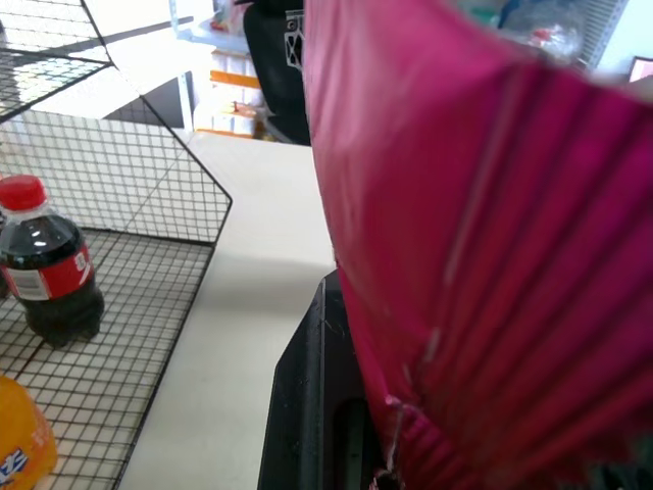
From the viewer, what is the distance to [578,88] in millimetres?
39

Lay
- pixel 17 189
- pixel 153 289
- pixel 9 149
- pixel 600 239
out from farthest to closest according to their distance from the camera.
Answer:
pixel 9 149 → pixel 153 289 → pixel 17 189 → pixel 600 239

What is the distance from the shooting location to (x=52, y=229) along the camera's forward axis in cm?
30.1

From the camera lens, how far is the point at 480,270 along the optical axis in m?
0.051

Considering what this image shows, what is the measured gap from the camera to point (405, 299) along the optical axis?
5.8cm

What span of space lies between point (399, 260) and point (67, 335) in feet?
1.247

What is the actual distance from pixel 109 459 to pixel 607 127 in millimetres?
354

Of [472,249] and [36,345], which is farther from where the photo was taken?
[36,345]

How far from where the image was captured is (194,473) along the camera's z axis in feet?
0.944

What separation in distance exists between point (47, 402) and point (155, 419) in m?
0.090

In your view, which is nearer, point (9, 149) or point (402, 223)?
point (402, 223)

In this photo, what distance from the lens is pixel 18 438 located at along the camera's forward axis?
0.234 meters

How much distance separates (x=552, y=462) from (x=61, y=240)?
344mm

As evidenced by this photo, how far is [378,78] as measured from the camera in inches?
2.97

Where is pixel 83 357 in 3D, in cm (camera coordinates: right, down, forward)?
(-21.5, 9.9, 35.2)

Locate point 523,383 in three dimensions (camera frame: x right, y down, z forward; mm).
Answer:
(24, 17, 49)

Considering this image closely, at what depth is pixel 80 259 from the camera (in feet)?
1.042

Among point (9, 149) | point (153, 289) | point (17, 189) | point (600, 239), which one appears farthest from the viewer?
point (9, 149)

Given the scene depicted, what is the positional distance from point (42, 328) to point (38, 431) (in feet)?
0.369

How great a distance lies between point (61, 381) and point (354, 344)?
0.362m

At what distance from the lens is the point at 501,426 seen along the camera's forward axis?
5.2 cm

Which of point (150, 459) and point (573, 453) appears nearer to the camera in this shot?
point (573, 453)

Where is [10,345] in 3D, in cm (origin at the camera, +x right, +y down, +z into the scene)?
(-27.9, 8.8, 35.0)
